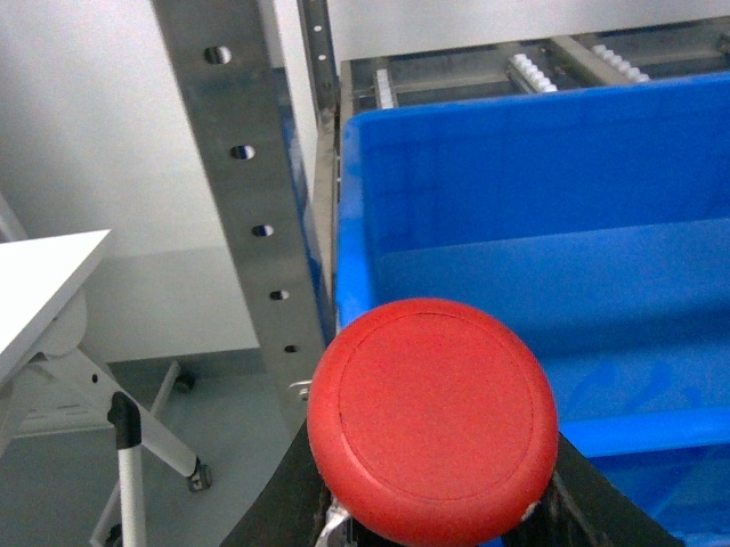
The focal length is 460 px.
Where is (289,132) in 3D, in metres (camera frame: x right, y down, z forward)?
(-0.048, -0.085, 0.256)

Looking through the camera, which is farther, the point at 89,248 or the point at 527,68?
the point at 527,68

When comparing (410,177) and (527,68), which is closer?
(410,177)

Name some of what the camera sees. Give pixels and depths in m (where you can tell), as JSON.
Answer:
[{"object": "blue box", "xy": [548, 171]}, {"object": "white folding table", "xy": [46, 268]}, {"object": "red button", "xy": [434, 416], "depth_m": 0.063}]

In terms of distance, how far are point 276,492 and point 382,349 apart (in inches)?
0.98

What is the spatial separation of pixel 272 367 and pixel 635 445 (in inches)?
9.72

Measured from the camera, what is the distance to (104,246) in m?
0.756

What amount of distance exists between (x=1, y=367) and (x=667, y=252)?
29.85 inches

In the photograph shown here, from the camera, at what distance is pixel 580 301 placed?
43.8cm

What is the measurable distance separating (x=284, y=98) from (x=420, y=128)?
0.193 meters

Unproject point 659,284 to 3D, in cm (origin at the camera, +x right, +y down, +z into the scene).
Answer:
(27.4, -0.1, 44.4)

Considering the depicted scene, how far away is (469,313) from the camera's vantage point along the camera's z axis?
7.2cm

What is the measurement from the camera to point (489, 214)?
47.7cm

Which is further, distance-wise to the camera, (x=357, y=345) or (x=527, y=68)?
(x=527, y=68)

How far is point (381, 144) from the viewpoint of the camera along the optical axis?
416mm

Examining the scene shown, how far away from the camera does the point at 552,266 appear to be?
46.9cm

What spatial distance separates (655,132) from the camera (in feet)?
1.409

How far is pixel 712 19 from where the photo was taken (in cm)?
95.0
